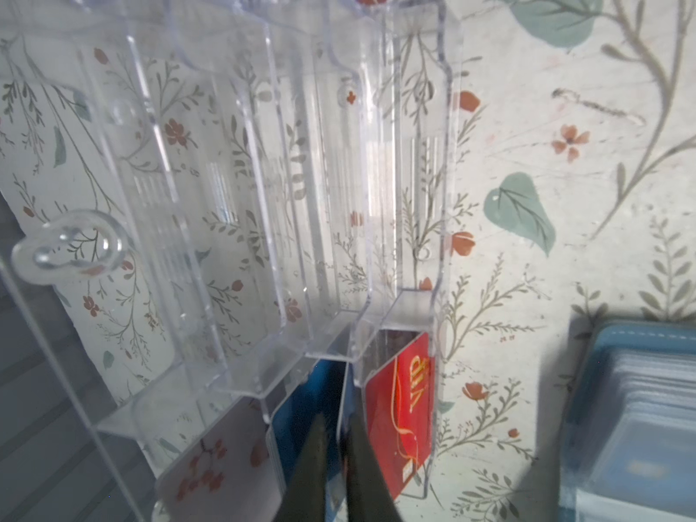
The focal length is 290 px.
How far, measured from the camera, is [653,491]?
0.404 ft

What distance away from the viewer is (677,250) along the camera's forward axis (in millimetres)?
109

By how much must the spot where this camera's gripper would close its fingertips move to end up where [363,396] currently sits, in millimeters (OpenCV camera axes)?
(10, -3, 17)

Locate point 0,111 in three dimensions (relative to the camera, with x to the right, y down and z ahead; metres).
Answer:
(-0.232, -0.093, 0.187)

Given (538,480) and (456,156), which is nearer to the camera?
(456,156)

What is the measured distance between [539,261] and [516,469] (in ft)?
0.389

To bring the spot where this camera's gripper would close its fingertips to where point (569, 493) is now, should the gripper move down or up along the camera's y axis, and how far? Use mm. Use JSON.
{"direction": "down", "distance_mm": 52}

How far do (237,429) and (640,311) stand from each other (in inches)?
6.36

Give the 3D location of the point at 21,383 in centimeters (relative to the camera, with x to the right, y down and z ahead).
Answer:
(-30.7, 10.7, 26.2)

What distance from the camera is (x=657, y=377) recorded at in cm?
10.8

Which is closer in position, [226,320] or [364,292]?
[364,292]

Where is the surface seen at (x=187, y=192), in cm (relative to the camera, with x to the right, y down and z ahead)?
(-9.3, -3.7, 16.5)

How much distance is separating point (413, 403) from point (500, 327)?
0.173 feet

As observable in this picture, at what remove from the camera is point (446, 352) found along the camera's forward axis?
0.153 m

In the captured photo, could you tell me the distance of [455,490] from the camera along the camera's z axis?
18.9 cm

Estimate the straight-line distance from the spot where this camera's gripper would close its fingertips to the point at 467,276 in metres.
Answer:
0.084

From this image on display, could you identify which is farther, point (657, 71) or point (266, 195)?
point (266, 195)

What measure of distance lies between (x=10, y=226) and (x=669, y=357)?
0.454 meters

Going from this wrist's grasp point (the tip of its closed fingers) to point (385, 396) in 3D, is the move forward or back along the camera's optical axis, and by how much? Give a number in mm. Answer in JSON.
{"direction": "forward", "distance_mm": 29}

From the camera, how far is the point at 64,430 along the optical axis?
0.293m

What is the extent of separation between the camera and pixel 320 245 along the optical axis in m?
0.151

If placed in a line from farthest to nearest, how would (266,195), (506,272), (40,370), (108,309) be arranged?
(40,370) → (108,309) → (266,195) → (506,272)

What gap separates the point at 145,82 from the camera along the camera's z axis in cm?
14.7

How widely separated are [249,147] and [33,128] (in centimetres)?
16.4

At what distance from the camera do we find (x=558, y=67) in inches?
3.92

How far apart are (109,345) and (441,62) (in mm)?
321

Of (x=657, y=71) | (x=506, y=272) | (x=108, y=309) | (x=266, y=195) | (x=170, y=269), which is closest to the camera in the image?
(x=657, y=71)
